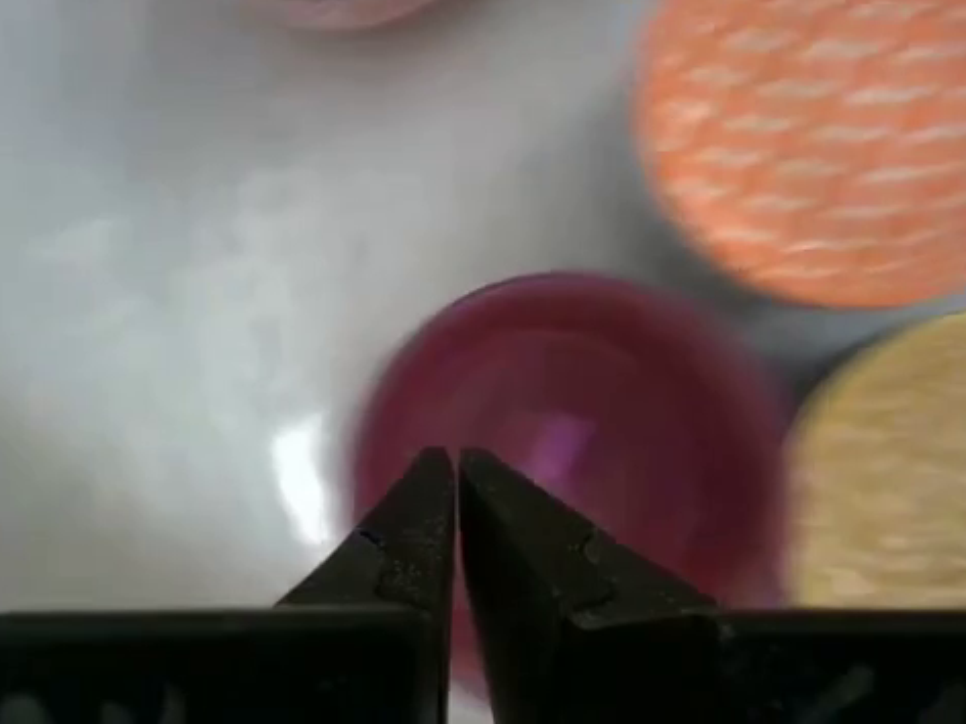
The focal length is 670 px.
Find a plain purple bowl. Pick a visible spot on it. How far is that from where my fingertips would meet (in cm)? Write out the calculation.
Where the fingertips would meet: at (453, 476), depth ≈ 11.0 cm
Plain purple bowl: at (565, 373), depth ≈ 23.9 cm
Ahead = object depth - fingertip depth = 23.9 - 11.0 = 12.9 cm
Right of the fingertips ≈ 5.2 cm
Down from the fingertips ≈ -1.5 cm
Straight-line distance = √(ahead² + right² + down²) = √(12.9² + 5.2² + (-1.5)²) = 14.0 cm
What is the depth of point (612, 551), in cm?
6.9
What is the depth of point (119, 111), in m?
0.261
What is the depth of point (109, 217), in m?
0.259
